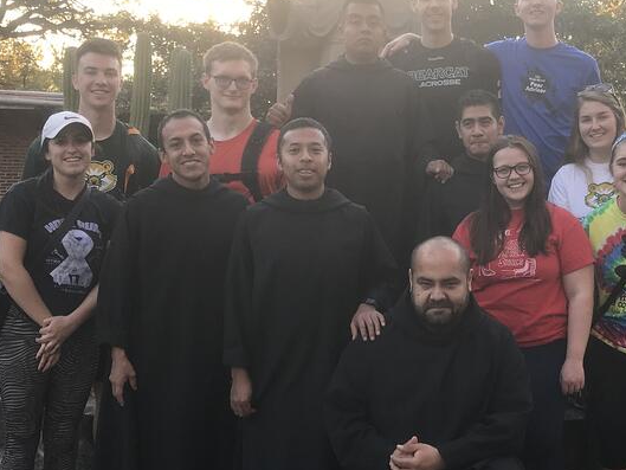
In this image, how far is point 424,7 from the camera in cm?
457

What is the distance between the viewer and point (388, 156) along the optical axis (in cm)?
436

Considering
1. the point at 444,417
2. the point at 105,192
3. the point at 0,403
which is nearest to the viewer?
the point at 444,417

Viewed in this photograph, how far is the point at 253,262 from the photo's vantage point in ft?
12.7

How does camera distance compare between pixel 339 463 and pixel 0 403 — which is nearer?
pixel 339 463

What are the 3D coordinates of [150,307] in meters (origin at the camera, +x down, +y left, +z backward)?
(0.26, 0.58, -3.98)

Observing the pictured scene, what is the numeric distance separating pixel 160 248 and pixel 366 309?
2.57 ft

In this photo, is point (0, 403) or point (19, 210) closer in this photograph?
point (19, 210)

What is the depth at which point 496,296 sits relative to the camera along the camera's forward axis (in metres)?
3.88

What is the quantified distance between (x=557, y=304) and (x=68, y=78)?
5004 mm

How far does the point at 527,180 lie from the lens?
12.5 feet

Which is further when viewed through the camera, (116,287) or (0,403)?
(0,403)

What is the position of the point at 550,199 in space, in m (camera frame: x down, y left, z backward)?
(-0.15, -0.96, -4.33)

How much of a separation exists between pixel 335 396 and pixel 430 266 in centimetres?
54

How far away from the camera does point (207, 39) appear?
91.1 feet

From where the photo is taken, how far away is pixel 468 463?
333cm

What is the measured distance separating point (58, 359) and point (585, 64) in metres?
2.56

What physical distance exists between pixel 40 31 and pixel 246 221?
91.3 feet

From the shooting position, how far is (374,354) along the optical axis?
11.8 feet

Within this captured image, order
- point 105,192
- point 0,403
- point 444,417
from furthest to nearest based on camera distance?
point 0,403 → point 105,192 → point 444,417

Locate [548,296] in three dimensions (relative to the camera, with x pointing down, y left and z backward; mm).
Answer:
(221, -851, -3846)

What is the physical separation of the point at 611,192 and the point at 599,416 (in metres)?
0.89

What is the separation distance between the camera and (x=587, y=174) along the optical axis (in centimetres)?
429
